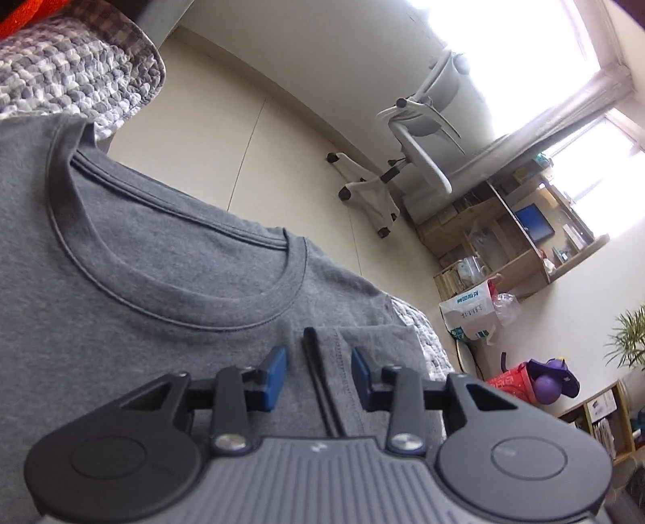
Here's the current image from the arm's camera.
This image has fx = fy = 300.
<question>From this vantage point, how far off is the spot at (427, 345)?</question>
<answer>0.324m.</answer>
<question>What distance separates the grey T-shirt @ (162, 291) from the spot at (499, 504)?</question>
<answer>0.141m.</answer>
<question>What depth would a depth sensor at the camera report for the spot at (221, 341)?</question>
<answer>0.139m.</answer>
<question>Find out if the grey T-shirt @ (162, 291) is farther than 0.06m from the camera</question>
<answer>Yes.</answer>
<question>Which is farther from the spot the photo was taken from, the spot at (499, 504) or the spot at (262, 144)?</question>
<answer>The spot at (262, 144).</answer>
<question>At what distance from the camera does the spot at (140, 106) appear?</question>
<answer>0.293m.</answer>
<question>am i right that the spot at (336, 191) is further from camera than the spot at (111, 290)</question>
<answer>Yes.</answer>
